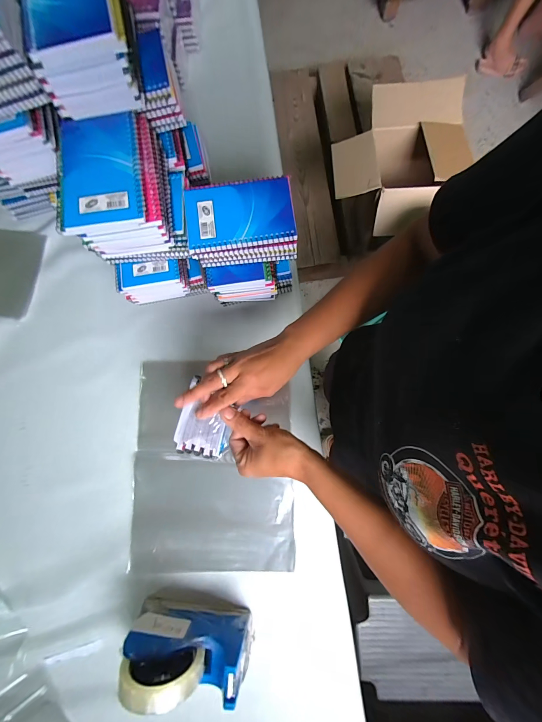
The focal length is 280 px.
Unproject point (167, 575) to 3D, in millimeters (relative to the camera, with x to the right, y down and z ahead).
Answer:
(-156, 324, 425)

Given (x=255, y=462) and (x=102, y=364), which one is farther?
(x=102, y=364)

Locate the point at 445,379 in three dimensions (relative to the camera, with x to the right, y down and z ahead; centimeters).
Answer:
(12.9, 1.4, 20.8)

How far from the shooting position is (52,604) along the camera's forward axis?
431mm

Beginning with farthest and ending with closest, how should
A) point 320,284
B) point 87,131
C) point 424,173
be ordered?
1. point 320,284
2. point 424,173
3. point 87,131

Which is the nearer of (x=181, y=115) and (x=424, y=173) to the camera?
(x=181, y=115)

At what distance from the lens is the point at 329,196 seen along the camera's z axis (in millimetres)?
1227

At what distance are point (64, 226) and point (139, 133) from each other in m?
0.13

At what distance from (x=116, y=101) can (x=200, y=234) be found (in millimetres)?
153

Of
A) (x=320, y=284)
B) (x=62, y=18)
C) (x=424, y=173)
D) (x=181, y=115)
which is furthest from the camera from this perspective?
(x=320, y=284)

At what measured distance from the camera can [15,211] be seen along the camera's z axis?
0.53m

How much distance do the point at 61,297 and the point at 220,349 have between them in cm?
30.8

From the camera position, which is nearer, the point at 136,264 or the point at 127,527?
the point at 136,264

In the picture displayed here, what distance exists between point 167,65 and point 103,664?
0.78m

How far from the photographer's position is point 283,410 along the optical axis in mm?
588

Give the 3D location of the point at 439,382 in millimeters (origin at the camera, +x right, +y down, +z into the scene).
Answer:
(128, 16, 213)

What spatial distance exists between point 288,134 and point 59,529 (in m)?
1.55

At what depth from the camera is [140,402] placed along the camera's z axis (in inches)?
18.66

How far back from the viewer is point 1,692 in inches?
15.69

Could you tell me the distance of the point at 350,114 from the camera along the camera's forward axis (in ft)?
4.08

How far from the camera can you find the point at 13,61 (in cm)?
27.8

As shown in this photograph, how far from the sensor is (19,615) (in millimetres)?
425

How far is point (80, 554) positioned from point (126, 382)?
0.911 feet
